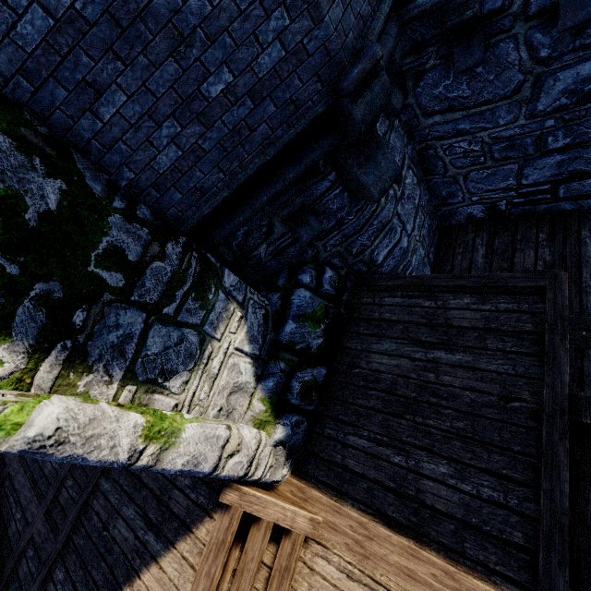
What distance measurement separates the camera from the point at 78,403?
2.04 m

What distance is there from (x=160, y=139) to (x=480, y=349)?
3.62 meters

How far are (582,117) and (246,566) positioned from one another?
682 cm

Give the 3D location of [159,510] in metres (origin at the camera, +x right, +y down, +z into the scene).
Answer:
(-1.71, 2.69, 3.70)

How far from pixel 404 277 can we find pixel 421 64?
296 centimetres

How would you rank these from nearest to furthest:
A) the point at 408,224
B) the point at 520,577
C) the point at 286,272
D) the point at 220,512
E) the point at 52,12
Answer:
1. the point at 52,12
2. the point at 520,577
3. the point at 220,512
4. the point at 286,272
5. the point at 408,224

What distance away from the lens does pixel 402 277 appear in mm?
4055

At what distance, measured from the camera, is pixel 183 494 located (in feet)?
11.9

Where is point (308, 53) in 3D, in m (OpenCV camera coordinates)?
(0.10, -1.87, 2.28)

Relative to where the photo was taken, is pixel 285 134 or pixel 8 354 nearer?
pixel 8 354

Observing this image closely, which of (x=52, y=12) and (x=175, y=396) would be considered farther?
(x=175, y=396)

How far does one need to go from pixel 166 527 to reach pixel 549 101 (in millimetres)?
7305

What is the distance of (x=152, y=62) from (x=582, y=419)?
170 inches

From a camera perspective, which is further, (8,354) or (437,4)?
(437,4)

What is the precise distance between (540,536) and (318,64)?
4.03m

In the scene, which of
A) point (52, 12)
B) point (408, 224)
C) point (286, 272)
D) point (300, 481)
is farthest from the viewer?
point (408, 224)

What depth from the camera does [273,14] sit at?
208 cm

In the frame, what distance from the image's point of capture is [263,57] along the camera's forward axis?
7.26ft

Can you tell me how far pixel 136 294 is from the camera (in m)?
2.43

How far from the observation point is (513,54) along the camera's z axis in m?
3.67

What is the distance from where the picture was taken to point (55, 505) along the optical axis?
5.82m

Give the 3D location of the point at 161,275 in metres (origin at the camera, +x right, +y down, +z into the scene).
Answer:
(-1.18, -0.17, 2.59)

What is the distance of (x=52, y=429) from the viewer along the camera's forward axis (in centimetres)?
187
